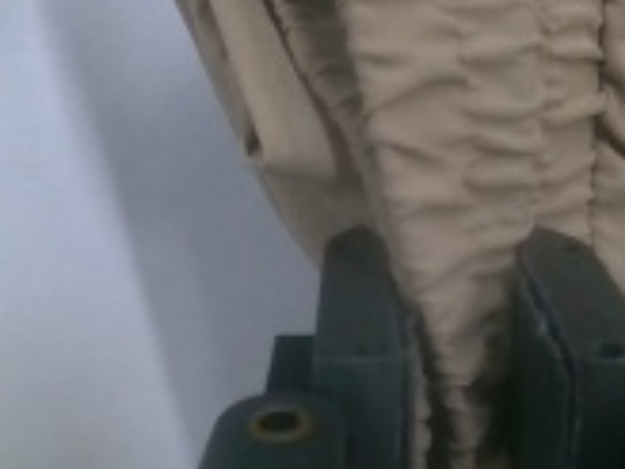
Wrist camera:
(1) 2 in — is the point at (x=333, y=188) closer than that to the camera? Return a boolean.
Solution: False
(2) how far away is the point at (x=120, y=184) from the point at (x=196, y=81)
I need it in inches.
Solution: 1.0
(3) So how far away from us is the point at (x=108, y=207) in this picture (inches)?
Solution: 6.0
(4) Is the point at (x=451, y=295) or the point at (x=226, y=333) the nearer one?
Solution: point at (x=451, y=295)
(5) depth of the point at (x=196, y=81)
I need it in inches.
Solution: 6.4
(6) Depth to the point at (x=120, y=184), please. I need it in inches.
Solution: 6.1
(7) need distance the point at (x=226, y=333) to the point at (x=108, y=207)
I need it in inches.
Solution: 1.3
